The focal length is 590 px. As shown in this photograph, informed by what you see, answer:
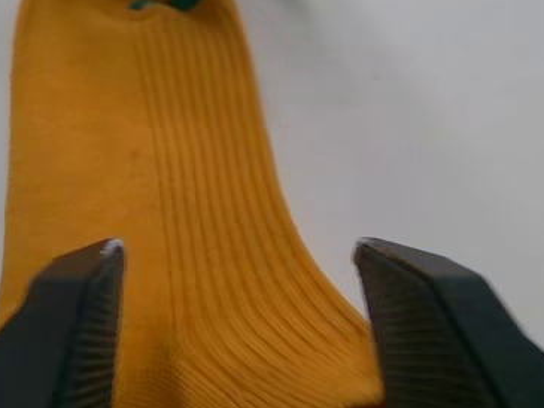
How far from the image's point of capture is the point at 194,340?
0.12 m

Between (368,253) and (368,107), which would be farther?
(368,107)

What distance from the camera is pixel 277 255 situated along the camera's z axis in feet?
0.46

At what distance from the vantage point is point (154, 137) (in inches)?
6.52

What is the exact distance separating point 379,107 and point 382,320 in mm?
100

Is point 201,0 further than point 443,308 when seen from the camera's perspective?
Yes

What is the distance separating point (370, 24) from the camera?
205 millimetres

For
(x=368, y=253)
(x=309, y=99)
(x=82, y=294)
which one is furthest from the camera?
(x=309, y=99)

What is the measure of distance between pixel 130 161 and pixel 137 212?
18 mm

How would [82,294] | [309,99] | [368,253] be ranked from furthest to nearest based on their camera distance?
[309,99] > [368,253] > [82,294]

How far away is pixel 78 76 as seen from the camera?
181 mm

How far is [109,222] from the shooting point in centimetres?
14.4

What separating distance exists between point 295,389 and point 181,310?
0.108 ft

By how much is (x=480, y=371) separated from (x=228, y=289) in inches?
2.90

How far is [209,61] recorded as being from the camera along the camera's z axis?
0.604 ft

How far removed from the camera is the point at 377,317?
9.4 cm

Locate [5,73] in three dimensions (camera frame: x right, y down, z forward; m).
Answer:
(-0.084, -0.041, 0.174)

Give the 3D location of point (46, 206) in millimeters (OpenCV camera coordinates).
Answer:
(-59, 1, 146)

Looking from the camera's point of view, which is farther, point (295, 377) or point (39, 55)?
point (39, 55)

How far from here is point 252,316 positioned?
0.13 meters

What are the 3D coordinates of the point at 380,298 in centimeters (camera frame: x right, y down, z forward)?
(1.6, 1.5, 9.3)
